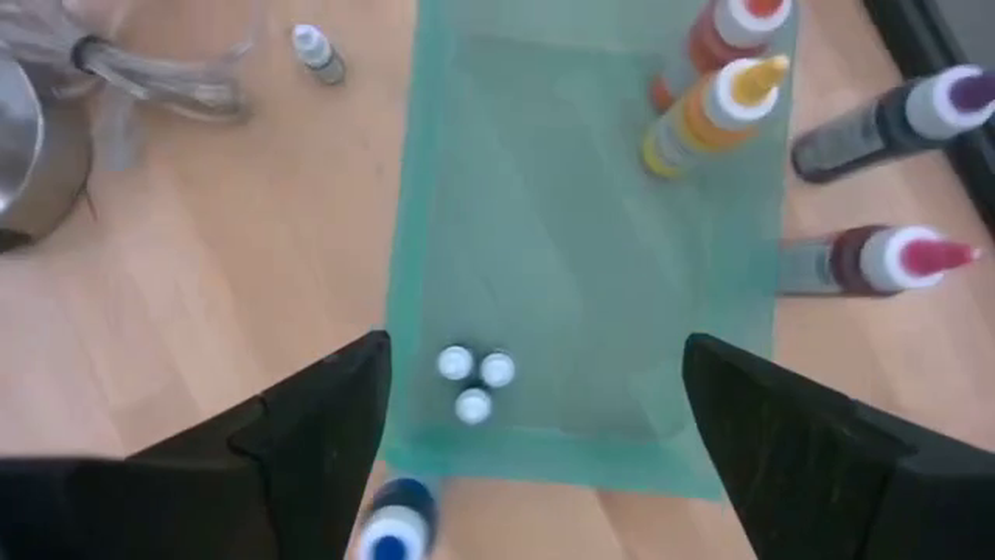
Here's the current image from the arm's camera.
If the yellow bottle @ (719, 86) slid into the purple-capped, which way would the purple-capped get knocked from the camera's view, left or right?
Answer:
right
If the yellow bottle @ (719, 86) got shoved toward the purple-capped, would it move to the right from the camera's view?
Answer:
yes
